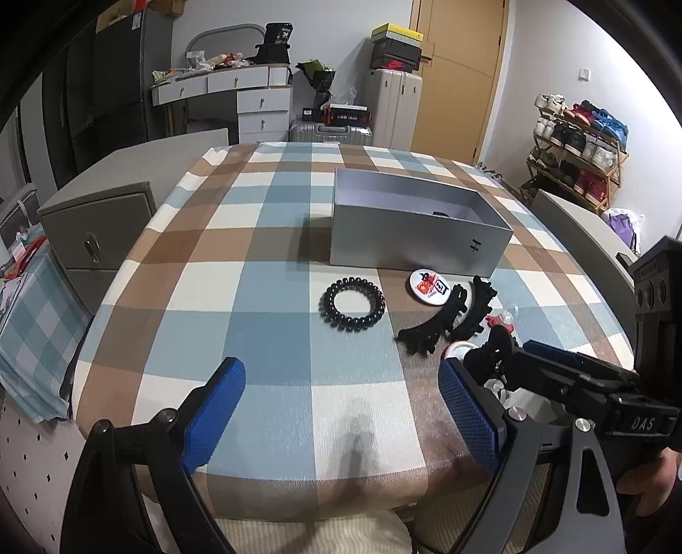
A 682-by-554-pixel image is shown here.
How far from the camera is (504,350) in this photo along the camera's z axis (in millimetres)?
147

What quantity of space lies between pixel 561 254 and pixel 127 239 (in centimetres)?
76.5

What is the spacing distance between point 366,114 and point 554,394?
1.539 meters

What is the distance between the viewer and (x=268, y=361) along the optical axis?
0.171 metres

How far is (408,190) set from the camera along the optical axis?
28.8 cm

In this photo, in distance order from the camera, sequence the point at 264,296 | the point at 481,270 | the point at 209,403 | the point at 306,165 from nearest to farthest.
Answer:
the point at 209,403 < the point at 264,296 < the point at 481,270 < the point at 306,165

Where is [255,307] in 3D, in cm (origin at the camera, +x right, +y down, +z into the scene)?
(-6.9, 1.3, 20.2)

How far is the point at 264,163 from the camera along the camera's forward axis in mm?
449

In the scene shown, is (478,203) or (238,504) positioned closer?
(238,504)

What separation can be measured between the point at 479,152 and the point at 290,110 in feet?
5.888

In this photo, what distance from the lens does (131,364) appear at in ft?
0.484

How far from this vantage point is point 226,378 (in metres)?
0.091

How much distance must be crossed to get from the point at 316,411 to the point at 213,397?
85 mm

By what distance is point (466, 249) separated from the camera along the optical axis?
234mm

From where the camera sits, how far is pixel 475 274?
25.6 centimetres

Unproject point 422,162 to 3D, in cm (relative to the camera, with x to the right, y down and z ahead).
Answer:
(19.2, -30.7, 55.2)

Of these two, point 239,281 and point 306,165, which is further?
point 306,165

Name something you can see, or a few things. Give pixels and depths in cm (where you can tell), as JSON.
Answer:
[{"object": "round table", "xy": [264, 239], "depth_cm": 26.9}, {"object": "open grey box", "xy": [416, 245], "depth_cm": 23.2}, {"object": "shoe rack", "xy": [573, 155]}, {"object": "black coil hair tie", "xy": [353, 304]}, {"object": "round white badge", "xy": [429, 286], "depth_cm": 23.1}, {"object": "grey cabinet", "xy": [98, 230]}]
